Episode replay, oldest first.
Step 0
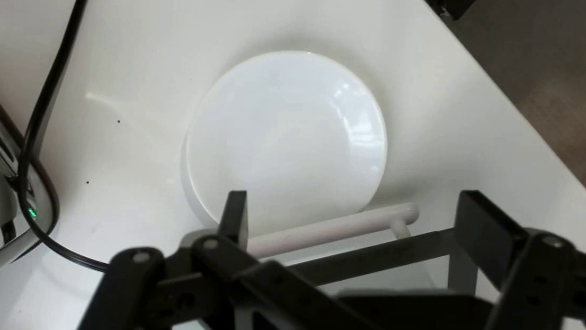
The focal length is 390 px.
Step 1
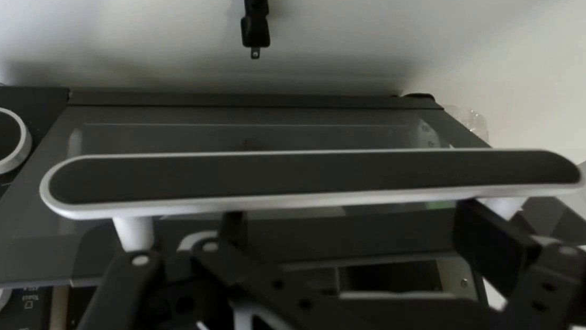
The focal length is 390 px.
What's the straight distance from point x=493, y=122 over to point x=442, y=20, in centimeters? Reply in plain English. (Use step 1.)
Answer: Approximately 18.2 centimeters.
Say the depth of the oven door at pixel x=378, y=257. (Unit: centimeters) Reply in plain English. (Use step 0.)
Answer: Its depth is about 31.9 centimeters.
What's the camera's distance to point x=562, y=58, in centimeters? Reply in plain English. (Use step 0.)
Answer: I'd estimate 116.5 centimeters.
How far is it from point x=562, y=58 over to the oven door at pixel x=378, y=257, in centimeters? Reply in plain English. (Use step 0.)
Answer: Straight line: 117.8 centimeters.
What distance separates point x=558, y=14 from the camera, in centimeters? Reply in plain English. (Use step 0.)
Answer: I'd estimate 112.5 centimeters.
